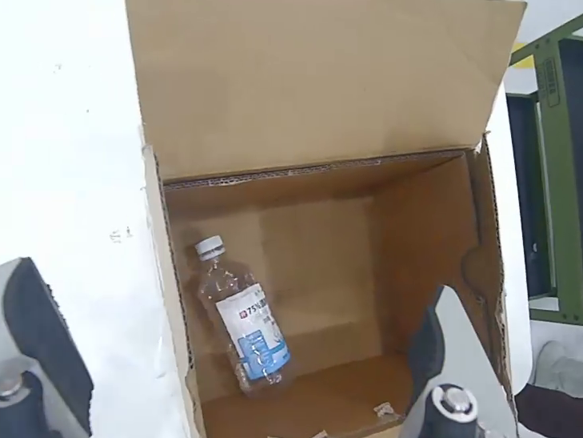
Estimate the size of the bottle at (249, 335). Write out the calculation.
Actual span: about 18.1 cm
Endpoints: (205, 238), (274, 388)
Span in the image = sqrt((274 - 205)^2 + (388 - 238)^2) = 165 px
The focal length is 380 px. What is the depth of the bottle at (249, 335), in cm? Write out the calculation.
Depth = focal length * actual span / span in the image = 380 * 18.1 / 165 = 41.7 cm
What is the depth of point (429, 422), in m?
0.076
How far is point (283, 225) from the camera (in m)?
0.473
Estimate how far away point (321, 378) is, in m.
0.456
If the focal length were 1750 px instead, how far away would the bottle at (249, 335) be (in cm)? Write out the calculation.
Depth = focal length * actual span / span in the image = 1750 * 18.1 / 165 = 192.0 cm
